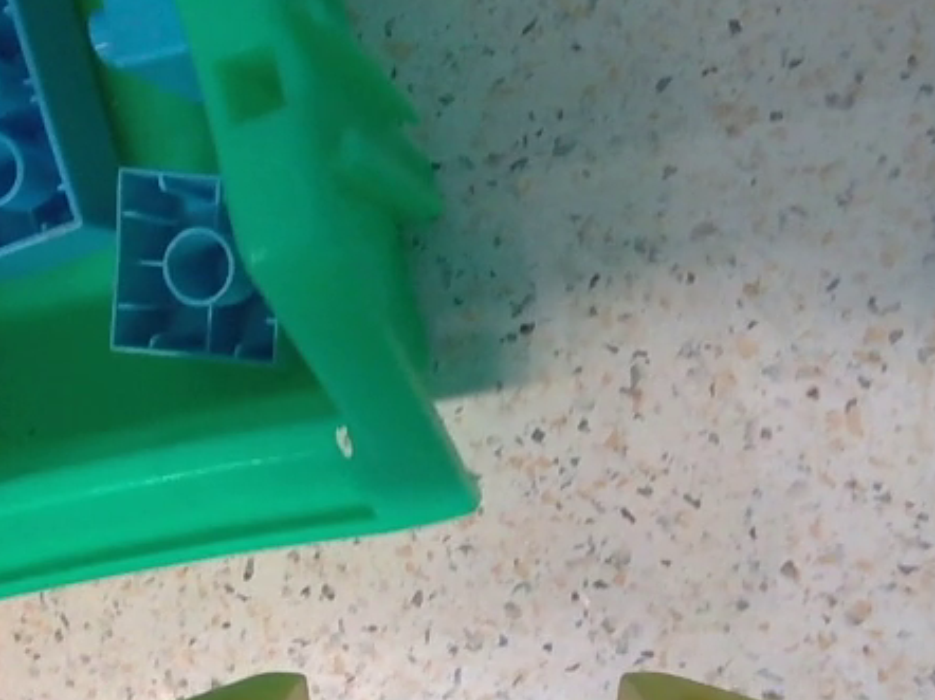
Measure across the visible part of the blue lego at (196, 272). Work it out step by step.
Physical span ≈ 3.1 cm
Edges: (193, 356), (201, 176)
Apparent span = √((201 − 193)² + (356 − 176)²) = 180 px
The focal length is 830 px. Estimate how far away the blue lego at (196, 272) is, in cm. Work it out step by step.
Distance from the camera = focal length × physical span / apparent span = 830 × 3.1 / 180 = 14.3 cm
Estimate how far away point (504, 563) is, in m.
0.16
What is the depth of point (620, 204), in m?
0.15
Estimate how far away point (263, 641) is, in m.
0.18
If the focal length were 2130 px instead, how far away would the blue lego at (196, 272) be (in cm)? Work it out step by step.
Distance from the camera = focal length × physical span / apparent span = 2130 × 3.1 / 180 = 36.7 cm
